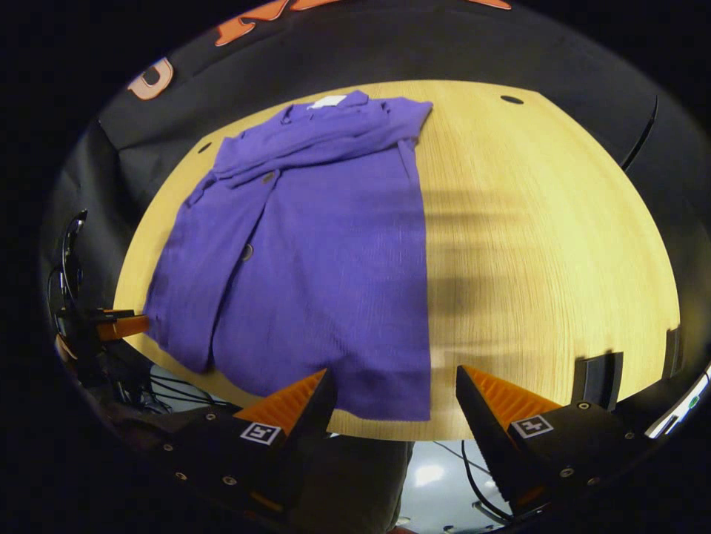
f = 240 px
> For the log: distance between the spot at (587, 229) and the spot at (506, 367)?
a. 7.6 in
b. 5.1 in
a.
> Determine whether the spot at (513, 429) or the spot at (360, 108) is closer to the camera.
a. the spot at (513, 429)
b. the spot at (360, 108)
a.
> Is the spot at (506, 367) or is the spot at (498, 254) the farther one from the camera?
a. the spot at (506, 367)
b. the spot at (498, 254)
b.
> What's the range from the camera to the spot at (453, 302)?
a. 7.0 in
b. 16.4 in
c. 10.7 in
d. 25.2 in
a.
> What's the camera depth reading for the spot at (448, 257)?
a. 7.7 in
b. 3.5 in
a.
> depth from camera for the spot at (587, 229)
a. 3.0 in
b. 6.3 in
b.
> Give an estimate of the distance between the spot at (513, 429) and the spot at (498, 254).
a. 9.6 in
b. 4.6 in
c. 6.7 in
c.
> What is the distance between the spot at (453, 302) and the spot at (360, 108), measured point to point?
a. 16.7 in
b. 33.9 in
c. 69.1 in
a.
